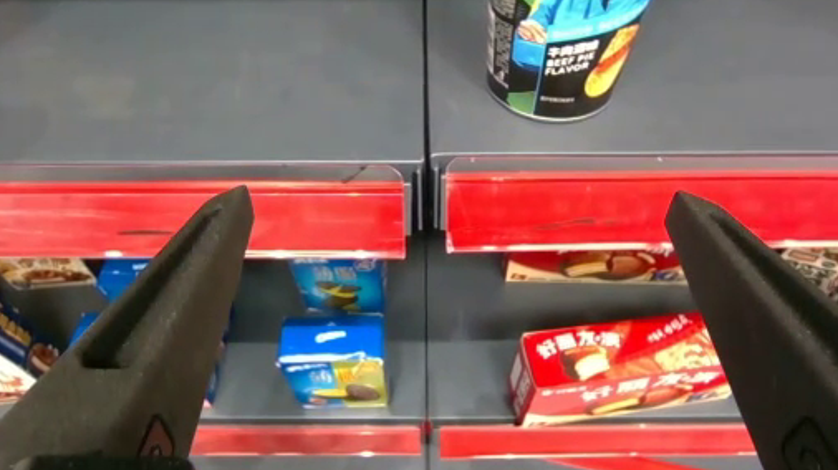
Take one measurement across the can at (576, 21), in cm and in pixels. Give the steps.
Actual span ≈ 6.6 cm
Endpoints: (488, 19), (637, 24)
Apparent span = √((637 - 488)² + (24 - 19)²) = 149 px
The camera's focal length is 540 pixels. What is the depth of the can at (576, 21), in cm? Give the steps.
Depth = focal length × actual span / apparent span = 540 × 6.6 / 149 = 23.9 cm
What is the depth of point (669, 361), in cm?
50.0
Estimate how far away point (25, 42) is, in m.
0.312
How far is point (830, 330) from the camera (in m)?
0.083
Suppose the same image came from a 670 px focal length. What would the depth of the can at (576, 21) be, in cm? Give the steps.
Depth = focal length × actual span / apparent span = 670 × 6.6 / 149 = 29.7 cm
